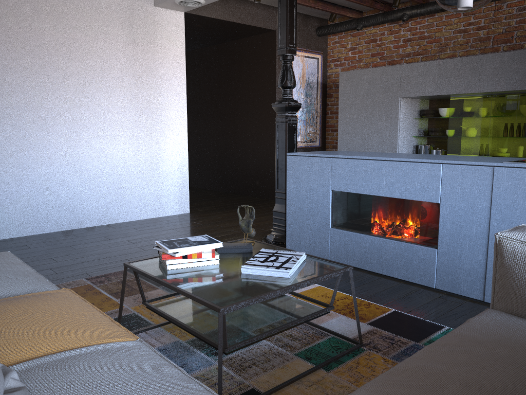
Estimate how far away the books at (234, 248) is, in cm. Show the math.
Endpoints: (216, 249), (252, 248)
True span ≈ 18.9 cm
Span in the image = √((252 - 216)² + (249 - 248)²) = 36 px
Focal length ≈ 460 px
Depth = focal length × true span / span in the image = 460 × 18.9 / 36 = 241.5 cm
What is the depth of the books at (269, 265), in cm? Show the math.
Endpoints: (241, 272), (306, 255)
True span ≈ 30.9 cm
Span in the image = √((306 - 241)² + (272 - 255)²) = 67 px
Depth = focal length × true span / span in the image = 460 × 30.9 / 67 = 212.1 cm
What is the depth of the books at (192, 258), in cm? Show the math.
Endpoints: (160, 258), (218, 256)
True span ≈ 28.2 cm
Span in the image = √((218 - 160)² + (258 - 256)²) = 58 px
Depth = focal length × true span / span in the image = 460 × 28.2 / 58 = 223.7 cm
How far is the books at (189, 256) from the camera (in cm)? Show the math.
Endpoints: (160, 255), (216, 253)
True span ≈ 26.7 cm
Span in the image = √((216 - 160)² + (255 - 253)²) = 56 px
Depth = focal length × true span / span in the image = 460 × 26.7 / 56 = 219.3 cm
